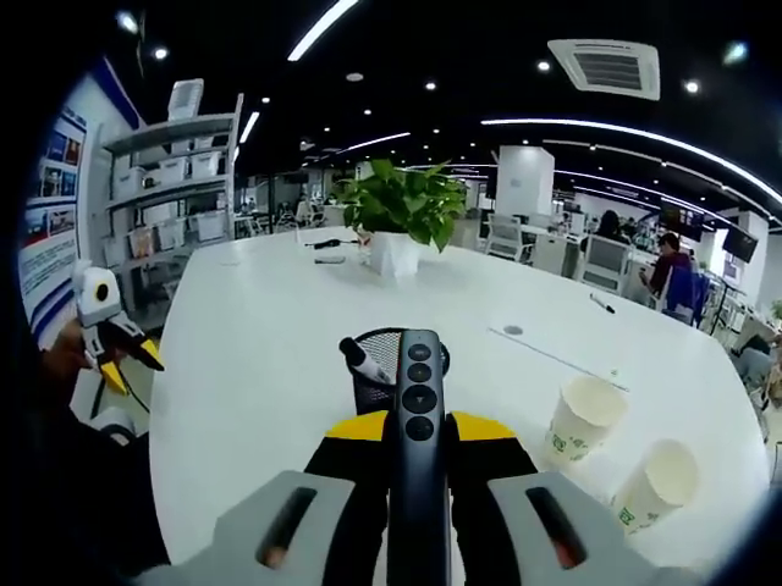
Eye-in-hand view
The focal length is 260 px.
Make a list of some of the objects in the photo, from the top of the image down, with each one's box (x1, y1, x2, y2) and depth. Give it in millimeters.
1. green potted plant: [337, 160, 466, 277]; 604 mm
2. white storage box: [197, 212, 225, 242]; 1795 mm
3. white office chair: [485, 214, 533, 262]; 3118 mm
4. white office chair: [578, 236, 630, 297]; 1963 mm
5. black mesh pen holder: [346, 327, 450, 415]; 192 mm
6. white paper cup: [545, 376, 627, 465]; 165 mm

